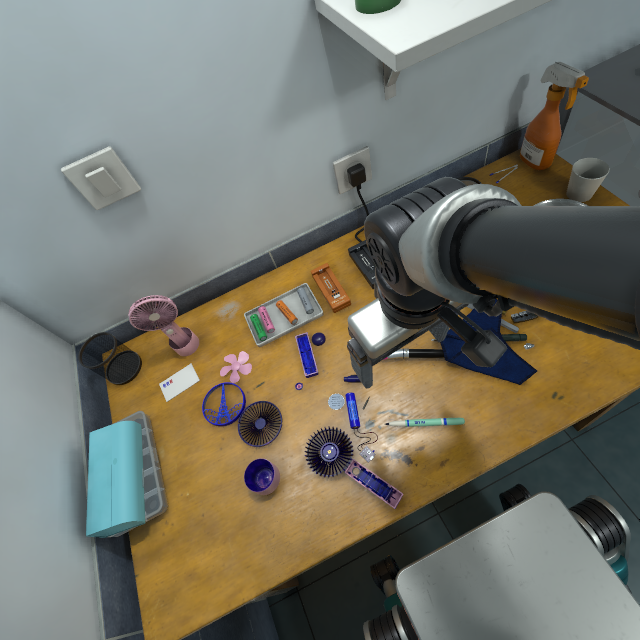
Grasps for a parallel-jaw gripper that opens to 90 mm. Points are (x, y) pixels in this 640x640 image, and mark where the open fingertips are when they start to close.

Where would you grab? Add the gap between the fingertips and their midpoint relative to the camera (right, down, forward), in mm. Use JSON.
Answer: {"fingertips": [[342, 416], [365, 412]], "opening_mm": 42, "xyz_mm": [63, 177, 742]}

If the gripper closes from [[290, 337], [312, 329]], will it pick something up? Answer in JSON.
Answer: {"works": false, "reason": "slips"}

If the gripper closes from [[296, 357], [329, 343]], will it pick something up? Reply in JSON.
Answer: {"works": true}

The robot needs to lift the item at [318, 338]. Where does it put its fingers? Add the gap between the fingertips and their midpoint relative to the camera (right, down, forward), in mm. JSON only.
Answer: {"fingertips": [[294, 358], [318, 350]], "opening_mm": 52, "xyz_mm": [-27, 72, 827]}

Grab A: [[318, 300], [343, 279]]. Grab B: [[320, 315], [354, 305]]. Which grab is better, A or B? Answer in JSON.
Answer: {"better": "A", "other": "off_balance"}

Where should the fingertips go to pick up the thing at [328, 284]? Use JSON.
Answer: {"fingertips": [[317, 296], [343, 283]]}

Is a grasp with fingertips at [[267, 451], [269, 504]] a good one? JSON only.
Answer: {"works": true}

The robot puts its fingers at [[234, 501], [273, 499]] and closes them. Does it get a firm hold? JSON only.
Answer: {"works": false, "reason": "slips"}

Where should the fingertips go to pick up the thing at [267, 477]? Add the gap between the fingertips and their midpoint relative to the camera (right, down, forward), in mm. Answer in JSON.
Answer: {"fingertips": [[253, 498], [274, 457]], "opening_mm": 77, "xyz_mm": [-99, 282, 712]}

